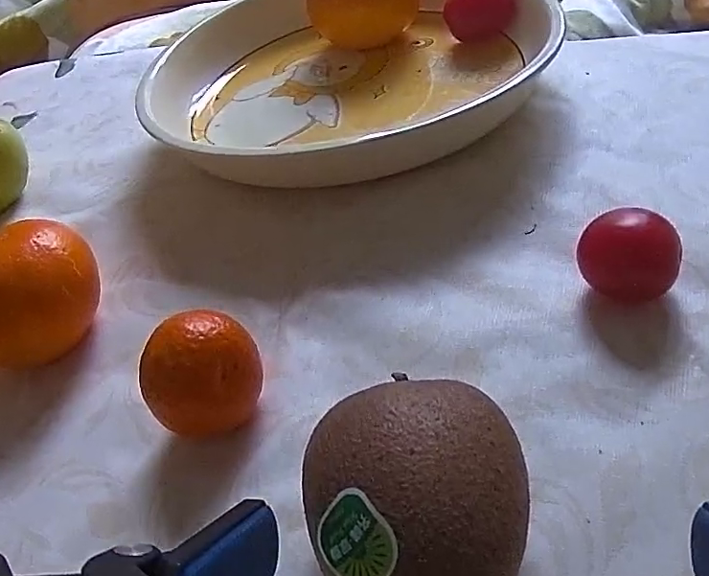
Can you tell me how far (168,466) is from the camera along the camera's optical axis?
20.8 centimetres

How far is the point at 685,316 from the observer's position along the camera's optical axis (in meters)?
0.206

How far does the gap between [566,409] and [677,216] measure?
0.095 m

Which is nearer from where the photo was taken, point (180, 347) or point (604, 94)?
point (180, 347)

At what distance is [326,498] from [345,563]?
0.014 meters

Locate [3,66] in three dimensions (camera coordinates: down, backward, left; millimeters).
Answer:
(-350, -995, 564)

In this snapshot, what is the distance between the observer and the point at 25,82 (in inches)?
18.54

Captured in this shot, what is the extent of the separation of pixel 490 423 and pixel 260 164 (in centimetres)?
14.7

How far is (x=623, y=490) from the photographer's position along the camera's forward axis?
171mm

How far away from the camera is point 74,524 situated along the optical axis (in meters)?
0.200

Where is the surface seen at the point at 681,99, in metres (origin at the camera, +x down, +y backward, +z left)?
(-0.088, -0.291, -0.144)

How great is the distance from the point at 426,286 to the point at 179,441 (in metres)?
0.095

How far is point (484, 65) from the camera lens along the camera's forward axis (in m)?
0.327

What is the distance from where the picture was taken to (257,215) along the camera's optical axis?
286 mm

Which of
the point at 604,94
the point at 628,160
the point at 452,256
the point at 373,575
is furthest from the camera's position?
the point at 604,94

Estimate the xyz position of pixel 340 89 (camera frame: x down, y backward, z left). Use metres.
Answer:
(-0.095, -0.335, 0.008)

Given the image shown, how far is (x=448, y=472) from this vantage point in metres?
0.141

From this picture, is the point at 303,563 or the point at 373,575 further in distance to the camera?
the point at 303,563

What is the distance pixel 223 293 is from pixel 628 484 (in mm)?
154

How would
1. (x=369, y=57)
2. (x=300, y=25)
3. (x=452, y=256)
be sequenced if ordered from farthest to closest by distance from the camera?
(x=300, y=25)
(x=369, y=57)
(x=452, y=256)

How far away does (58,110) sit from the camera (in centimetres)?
41.6

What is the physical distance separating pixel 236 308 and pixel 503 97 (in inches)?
4.86

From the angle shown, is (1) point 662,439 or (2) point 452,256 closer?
(1) point 662,439
